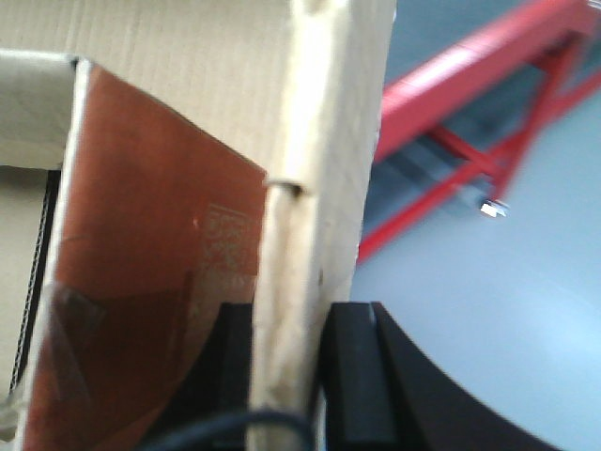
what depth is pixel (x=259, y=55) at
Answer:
0.260 m
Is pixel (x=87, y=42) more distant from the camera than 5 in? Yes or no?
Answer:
Yes
